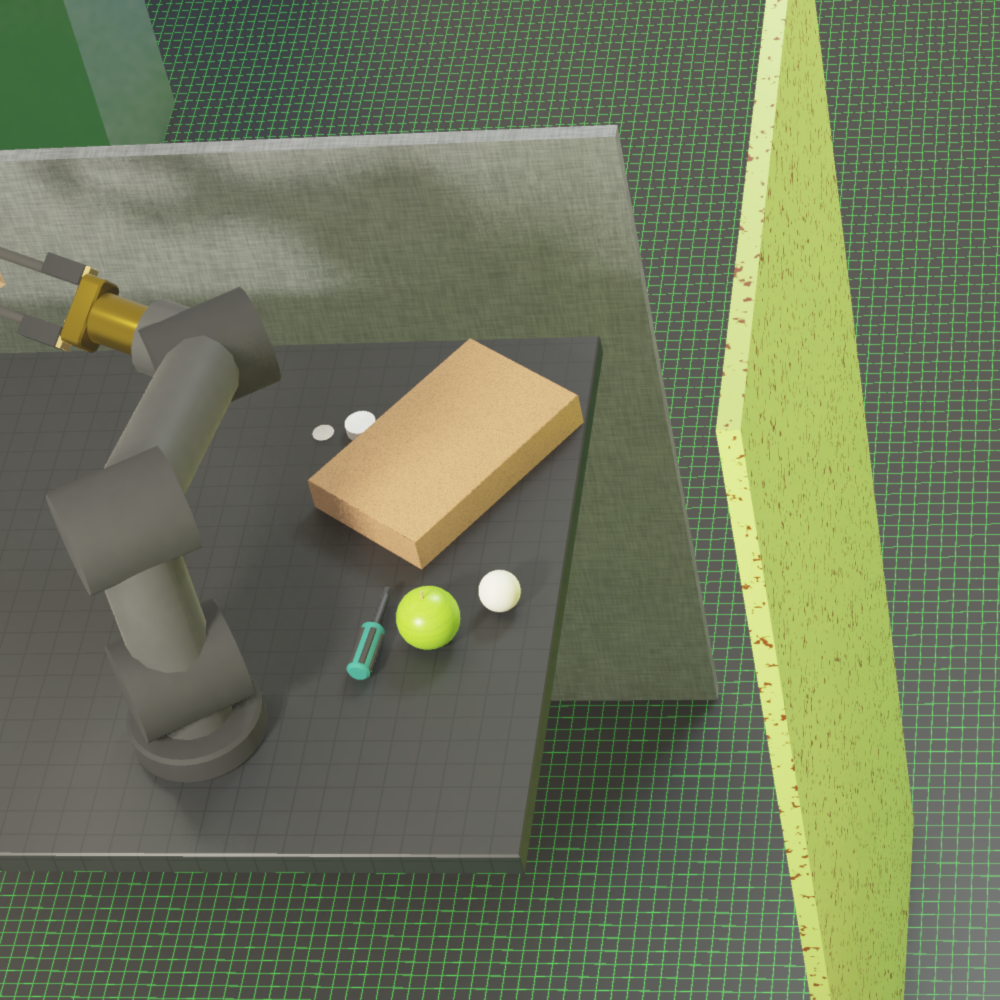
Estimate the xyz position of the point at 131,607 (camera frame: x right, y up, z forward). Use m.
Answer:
(-0.354, -0.103, 3.225)

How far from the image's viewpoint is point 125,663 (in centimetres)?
328.2

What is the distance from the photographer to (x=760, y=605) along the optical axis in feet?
9.502

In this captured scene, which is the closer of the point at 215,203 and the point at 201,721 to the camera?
the point at 201,721

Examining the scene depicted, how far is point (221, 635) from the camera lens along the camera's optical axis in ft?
10.808

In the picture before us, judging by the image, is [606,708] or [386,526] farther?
[606,708]

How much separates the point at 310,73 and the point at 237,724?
93.64 inches

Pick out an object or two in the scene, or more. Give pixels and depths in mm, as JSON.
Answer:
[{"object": "ball", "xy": [499, 591], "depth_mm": 3416}, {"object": "coin", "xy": [323, 433], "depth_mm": 3667}]

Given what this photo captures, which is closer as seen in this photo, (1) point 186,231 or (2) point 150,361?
(2) point 150,361

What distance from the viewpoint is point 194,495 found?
363.6 centimetres

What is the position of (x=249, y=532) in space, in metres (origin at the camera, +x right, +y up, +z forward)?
(-0.268, -0.035, 3.584)

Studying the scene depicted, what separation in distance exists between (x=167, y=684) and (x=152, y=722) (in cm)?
4.1

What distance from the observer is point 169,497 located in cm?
315.9

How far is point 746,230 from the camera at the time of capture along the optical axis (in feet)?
9.527

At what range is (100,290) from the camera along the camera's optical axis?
352.9 centimetres

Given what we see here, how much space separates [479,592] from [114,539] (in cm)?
44.6

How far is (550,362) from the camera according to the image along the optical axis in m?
3.688

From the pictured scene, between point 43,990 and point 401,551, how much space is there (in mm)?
1113
